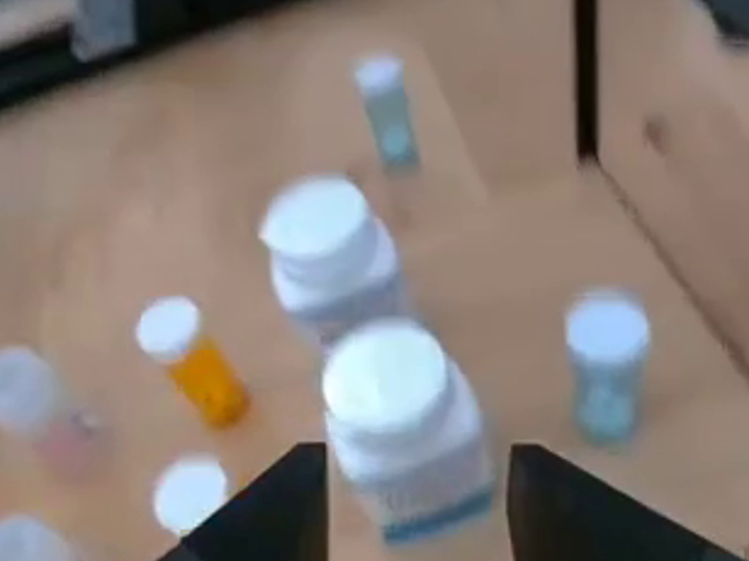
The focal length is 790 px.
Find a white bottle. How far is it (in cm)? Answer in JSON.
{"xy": [402, 414], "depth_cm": 22.9}
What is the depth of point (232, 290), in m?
0.459
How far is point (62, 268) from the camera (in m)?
0.511
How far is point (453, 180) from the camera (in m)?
0.464
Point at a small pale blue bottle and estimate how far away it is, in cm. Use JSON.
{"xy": [609, 321], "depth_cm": 25.4}
